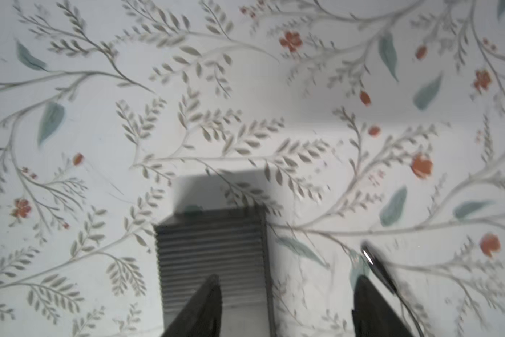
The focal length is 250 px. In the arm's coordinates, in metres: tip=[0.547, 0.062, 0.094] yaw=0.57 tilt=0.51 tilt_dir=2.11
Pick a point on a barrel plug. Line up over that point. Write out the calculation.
Barrel plug: at (369, 253)
Going straight down, the gripper lands at: (283, 228)
Offset right in the image ≈ 0.063 m
Offset up in the image ≈ -0.017 m
Image right, in the arm's axes = (cos(yaw), sin(yaw)) = (cos(0.57), sin(0.57)) = (0.842, 0.540)
Image up, in the arm's axes = (-sin(yaw), cos(yaw)) = (-0.540, 0.842)
Move = offset right × image right + offset up × image up = 0.063 × (0.842, 0.540) + (-0.017) × (-0.540, 0.842) = (0.062, 0.020) m
New position = tip + move = (0.547, 0.062) + (0.062, 0.020) = (0.609, 0.082) m
Length of the move = √(0.062² + 0.020²) = 0.065 m
Lined up before moving (within 0.02 m)? 0.065 ≥ 0.02, so no
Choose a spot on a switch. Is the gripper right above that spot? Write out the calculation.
Switch: at (212, 249)
Going straight down, the gripper lands at: (283, 228)
Offset right in the image ≈ -0.043 m
Offset up in the image ≈ -0.004 m
Image right, in the arm's axes = (cos(yaw), sin(yaw)) = (cos(0.57), sin(0.57)) = (0.842, 0.540)
Image up, in the arm's axes = (-sin(yaw), cos(yaw)) = (-0.540, 0.842)
Move = offset right × image right + offset up × image up = -0.043 × (0.842, 0.540) + (-0.004) × (-0.540, 0.842) = (-0.034, -0.027) m
New position = tip + move = (0.547, 0.062) + (-0.034, -0.027) = (0.513, 0.035) m
Length of the move = √((-0.034)² + (-0.027)²) = 0.043 m
Lined up (within 0.02 m)? 0.043 ≥ 0.02, so no
